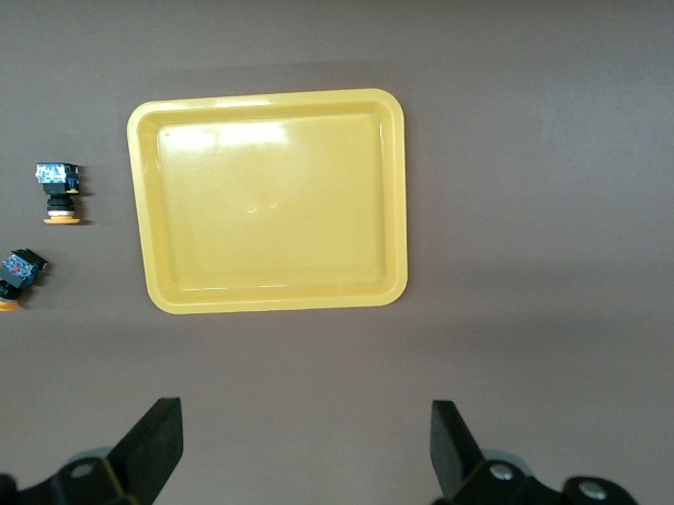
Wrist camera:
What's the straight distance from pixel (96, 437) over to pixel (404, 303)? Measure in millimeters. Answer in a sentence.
In the real scene, pixel (96, 437) and pixel (404, 303) are separated by 482 millimeters, point to point.
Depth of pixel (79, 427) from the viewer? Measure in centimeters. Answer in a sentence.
In this image, the depth of pixel (79, 427) is roughly 60.5 centimeters.
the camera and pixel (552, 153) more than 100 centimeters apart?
no
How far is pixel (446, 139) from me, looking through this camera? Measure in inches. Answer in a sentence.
Along the camera's viewing axis, pixel (446, 139) is 20.9 inches out.
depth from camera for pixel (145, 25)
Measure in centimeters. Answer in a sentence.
Pixel (145, 25) lies at roughly 52.2 centimeters from the camera.
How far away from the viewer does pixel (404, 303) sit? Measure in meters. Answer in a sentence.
The camera sees pixel (404, 303) at a depth of 0.563 meters.
